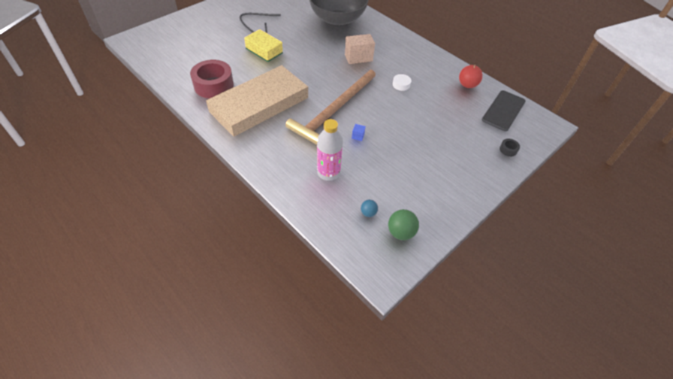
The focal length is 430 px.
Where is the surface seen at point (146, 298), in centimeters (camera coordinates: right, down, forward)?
(-67.8, 38.6, 152.3)

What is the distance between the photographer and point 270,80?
1.190 meters

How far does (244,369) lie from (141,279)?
0.518 meters

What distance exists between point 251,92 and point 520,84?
69.51 inches

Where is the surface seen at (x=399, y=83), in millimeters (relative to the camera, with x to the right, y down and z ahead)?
(184, -308, 1241)

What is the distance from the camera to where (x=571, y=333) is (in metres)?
1.512

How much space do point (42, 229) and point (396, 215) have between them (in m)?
1.496

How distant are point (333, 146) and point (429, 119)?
0.365 meters

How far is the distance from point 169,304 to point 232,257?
27.1cm

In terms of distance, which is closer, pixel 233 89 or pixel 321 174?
pixel 321 174

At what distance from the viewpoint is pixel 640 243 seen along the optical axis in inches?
69.19

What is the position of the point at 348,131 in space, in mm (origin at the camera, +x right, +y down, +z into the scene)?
(31, -155, 1137)

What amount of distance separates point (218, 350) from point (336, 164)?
83.2cm

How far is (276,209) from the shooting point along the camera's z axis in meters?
0.974

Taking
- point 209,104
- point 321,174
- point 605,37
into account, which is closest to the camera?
point 321,174

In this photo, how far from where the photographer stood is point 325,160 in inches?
38.43

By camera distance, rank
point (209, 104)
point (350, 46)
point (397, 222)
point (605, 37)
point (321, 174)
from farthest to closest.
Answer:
point (605, 37) → point (350, 46) → point (209, 104) → point (321, 174) → point (397, 222)

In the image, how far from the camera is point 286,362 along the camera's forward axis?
140.9 cm

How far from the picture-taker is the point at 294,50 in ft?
4.414

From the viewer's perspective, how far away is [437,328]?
1501 millimetres

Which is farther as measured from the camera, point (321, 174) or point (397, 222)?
point (321, 174)

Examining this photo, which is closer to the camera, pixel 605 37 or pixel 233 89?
pixel 233 89

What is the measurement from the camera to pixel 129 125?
2038mm
